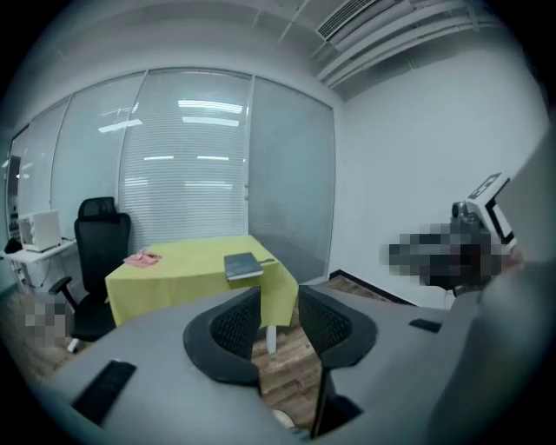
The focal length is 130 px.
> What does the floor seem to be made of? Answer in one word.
Wood
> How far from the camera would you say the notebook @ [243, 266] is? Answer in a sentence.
The notebook @ [243, 266] sits about 50.9 centimeters away.
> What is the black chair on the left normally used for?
It is normally used for sitting on, such as at a desk.
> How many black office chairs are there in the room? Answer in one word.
One
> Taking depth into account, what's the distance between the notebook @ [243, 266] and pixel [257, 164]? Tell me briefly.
roughly 90.5 centimeters
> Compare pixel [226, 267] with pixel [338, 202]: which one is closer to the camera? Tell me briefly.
Pixel [226, 267], I think.
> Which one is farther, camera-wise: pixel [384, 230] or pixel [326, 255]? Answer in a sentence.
Pixel [326, 255] is farther.
